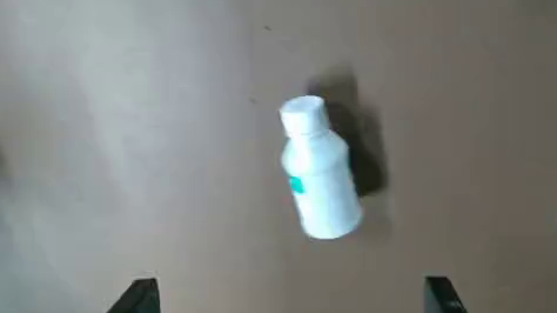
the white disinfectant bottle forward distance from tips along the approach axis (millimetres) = 165
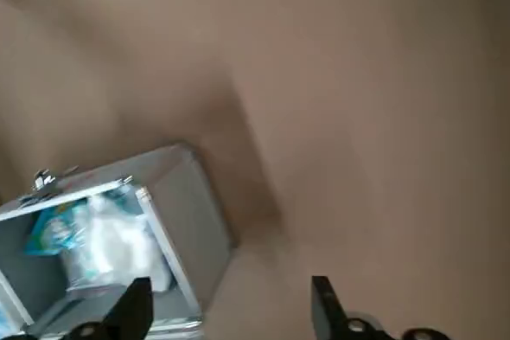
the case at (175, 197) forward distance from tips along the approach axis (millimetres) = 149
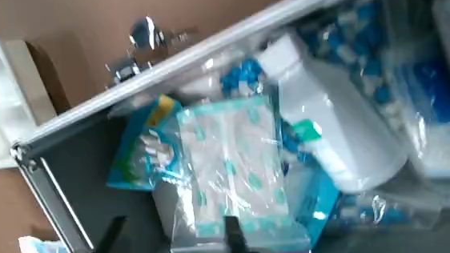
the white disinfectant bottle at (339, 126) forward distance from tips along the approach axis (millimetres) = 23
